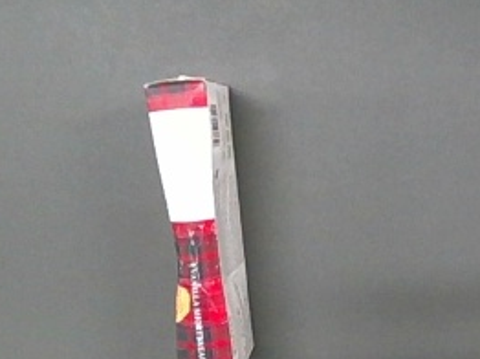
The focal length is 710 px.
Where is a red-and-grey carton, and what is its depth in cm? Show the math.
Pixel: (200, 233)
Opposite edges: (175, 237), (243, 229)
Span in the image = sqrt((243 - 175)^2 + (237 - 229)^2) = 68 px
Real span: about 4.9 cm
Depth = focal length * real span / span in the image = 710 * 4.9 / 68 = 51.2 cm
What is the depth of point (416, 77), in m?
0.514
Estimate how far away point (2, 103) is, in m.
0.516
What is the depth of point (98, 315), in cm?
55.0
